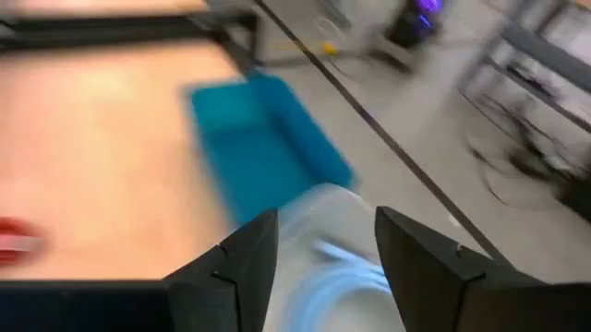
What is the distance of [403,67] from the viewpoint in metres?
2.396

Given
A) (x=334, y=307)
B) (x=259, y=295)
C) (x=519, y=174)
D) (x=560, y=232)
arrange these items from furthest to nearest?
(x=519, y=174) > (x=560, y=232) > (x=334, y=307) > (x=259, y=295)

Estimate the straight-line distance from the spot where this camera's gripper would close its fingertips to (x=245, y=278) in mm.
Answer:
50

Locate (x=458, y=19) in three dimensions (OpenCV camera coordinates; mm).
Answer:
(1836, -1680, 3371)

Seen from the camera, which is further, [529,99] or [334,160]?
[529,99]

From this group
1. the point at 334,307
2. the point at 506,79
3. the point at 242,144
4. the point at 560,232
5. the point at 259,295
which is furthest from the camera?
the point at 506,79

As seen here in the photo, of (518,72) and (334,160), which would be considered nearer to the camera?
(334,160)

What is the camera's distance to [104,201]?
0.295 meters

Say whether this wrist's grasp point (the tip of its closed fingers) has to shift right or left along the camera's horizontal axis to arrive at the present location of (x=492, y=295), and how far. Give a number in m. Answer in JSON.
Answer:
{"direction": "right", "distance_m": 0.023}

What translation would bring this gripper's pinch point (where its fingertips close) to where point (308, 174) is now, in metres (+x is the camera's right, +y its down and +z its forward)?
(0.004, -0.009, 0.255)

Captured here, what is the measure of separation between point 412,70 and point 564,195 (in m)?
1.328

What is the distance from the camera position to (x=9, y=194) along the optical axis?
0.279 metres

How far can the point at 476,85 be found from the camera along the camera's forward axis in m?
2.480

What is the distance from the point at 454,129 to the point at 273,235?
2192 millimetres

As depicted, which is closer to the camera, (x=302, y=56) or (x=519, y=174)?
(x=519, y=174)

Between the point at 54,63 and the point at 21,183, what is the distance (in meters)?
0.205

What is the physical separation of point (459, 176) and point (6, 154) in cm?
185.5

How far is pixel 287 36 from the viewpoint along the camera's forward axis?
2.355 meters

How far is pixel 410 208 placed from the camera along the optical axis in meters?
1.461

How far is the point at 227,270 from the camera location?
0.062 m

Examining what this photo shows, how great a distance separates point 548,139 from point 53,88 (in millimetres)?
2755

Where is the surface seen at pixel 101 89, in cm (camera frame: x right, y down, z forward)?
(-25.8, -10.2, 39.0)

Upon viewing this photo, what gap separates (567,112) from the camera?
6.834 feet

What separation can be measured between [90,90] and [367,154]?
4.664ft

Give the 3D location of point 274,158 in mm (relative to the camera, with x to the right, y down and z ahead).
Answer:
(-28, -11, 373)

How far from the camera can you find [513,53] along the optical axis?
224.5 centimetres

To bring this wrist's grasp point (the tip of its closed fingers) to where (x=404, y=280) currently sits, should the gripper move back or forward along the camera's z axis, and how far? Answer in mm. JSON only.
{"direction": "back", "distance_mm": 26}
